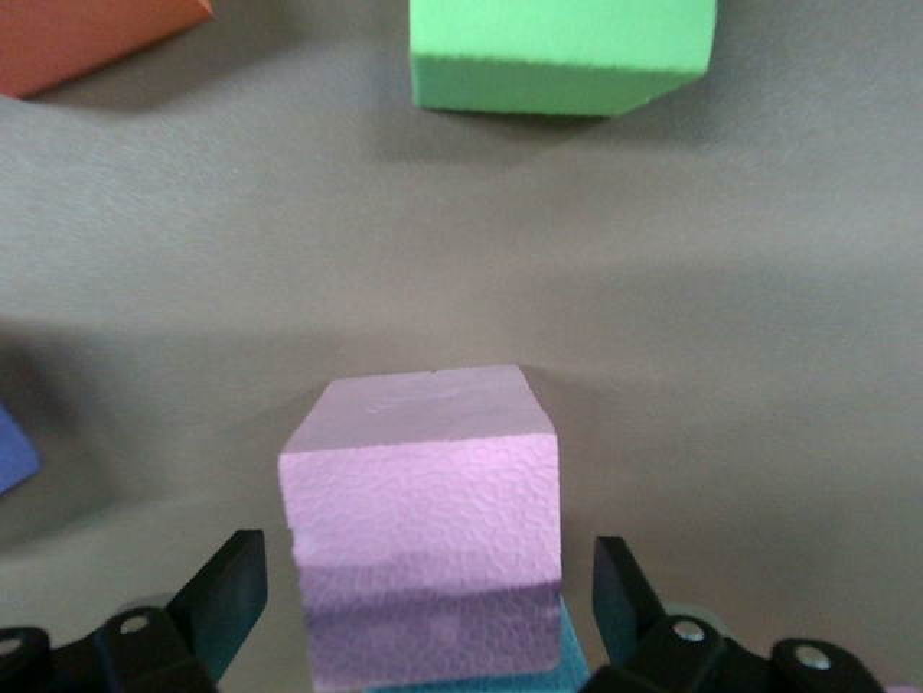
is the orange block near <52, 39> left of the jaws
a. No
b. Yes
b
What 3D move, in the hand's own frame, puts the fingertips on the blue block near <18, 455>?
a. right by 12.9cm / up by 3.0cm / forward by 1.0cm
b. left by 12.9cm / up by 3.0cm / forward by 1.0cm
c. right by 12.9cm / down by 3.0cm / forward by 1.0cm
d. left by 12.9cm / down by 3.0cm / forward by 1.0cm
b
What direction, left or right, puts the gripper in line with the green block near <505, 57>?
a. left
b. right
b
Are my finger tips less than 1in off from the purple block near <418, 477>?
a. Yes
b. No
b
